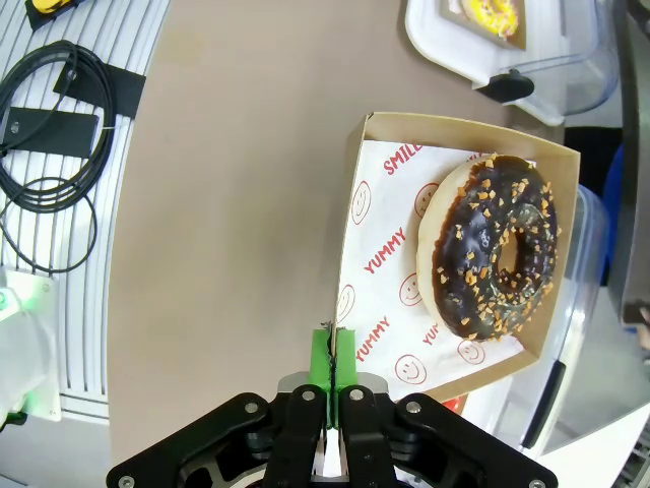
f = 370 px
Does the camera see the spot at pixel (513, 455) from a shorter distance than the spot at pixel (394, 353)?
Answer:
yes
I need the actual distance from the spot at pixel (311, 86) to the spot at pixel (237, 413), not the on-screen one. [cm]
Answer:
Estimated: 34.4 cm.
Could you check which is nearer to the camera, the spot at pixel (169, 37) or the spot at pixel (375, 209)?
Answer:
The spot at pixel (375, 209) is closest.
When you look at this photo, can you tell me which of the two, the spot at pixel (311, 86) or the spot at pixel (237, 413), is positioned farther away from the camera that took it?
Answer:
It's the spot at pixel (311, 86).
